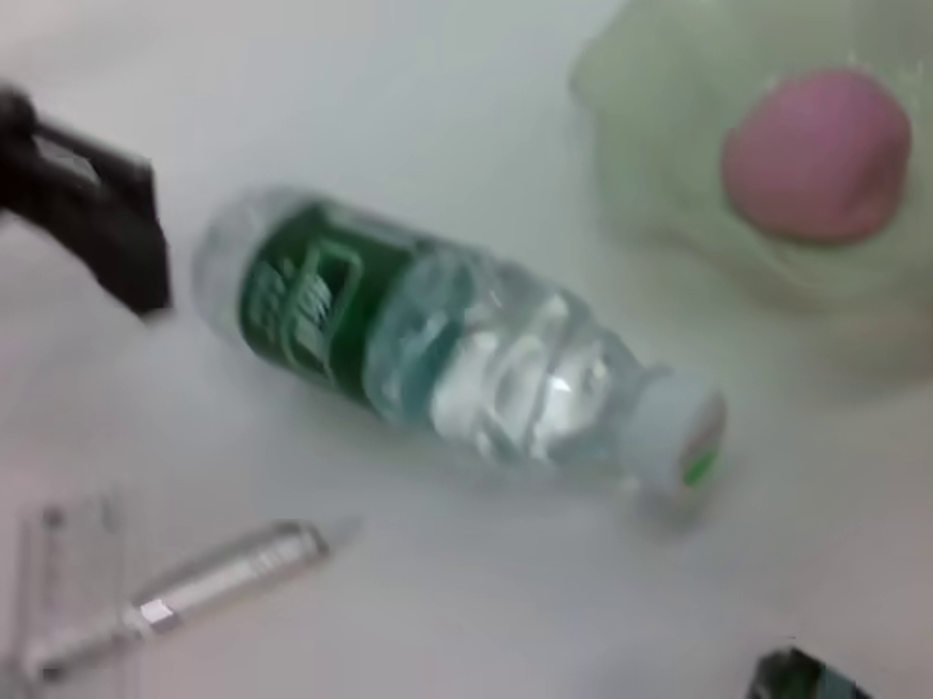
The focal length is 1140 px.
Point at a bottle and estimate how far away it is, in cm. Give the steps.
Location: (463, 363)
Edges: (427, 433), (494, 255)
Size in the image = sqrt((494 - 427)^2 + (433 - 255)^2) = 190 px
True size ≈ 5.6 cm
Depth = focal length * true size / size in the image = 1140 * 5.6 / 190 = 33.6 cm
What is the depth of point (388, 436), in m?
0.362
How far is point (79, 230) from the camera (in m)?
0.330
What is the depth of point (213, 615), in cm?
32.0
